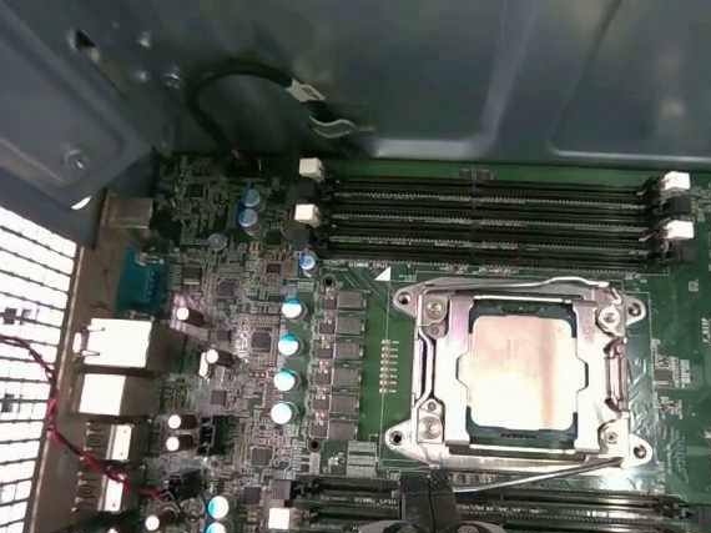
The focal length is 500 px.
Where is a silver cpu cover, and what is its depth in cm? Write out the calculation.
Location: (536, 377)
Endpoints: (414, 375), (627, 373)
Apparent span = √((627 - 414)² + (375 - 373)²) = 213 px
Physical span ≈ 8.3 cm
Distance = focal length · physical span / apparent span = 500 · 8.3 / 213 = 19.5 cm
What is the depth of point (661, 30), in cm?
14.0
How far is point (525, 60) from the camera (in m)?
0.157
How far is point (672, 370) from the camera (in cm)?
19.6
